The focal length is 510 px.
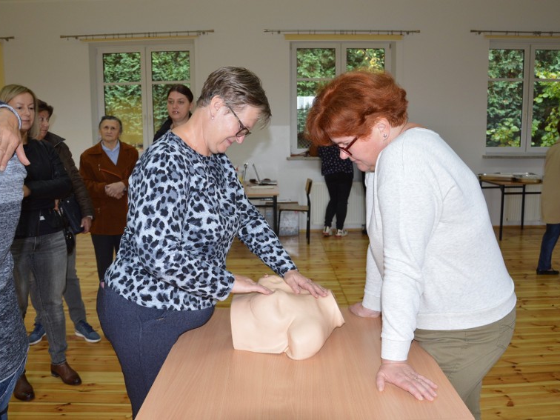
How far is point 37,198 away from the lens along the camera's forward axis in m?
2.61

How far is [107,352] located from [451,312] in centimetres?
261

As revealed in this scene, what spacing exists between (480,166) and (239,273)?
4.57 meters

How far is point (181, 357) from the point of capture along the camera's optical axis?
1.36 m

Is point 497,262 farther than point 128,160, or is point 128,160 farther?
point 128,160

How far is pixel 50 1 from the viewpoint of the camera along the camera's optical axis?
7.39 m

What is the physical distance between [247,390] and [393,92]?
32.1 inches

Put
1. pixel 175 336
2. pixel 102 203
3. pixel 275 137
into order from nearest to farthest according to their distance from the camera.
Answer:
pixel 175 336, pixel 102 203, pixel 275 137

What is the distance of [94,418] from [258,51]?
235 inches

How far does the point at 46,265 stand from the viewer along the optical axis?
2746mm

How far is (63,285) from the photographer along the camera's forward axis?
9.31 ft

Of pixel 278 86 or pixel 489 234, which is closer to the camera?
pixel 489 234

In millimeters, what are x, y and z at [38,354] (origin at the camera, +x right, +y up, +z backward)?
(-1530, -916, -3254)

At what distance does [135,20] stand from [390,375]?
289 inches

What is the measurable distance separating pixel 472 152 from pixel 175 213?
7252mm

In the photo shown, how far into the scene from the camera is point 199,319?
1545 millimetres

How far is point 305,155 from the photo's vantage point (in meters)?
7.72

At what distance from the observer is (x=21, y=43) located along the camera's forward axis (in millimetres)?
7494

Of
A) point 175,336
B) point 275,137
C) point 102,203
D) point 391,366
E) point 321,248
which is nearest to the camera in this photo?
point 391,366

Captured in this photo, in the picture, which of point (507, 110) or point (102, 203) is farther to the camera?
point (507, 110)

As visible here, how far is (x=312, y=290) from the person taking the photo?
152 centimetres

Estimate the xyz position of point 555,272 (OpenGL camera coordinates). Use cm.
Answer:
(274, -62, -511)

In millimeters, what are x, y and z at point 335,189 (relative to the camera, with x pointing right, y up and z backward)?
(767, 288, -7124)
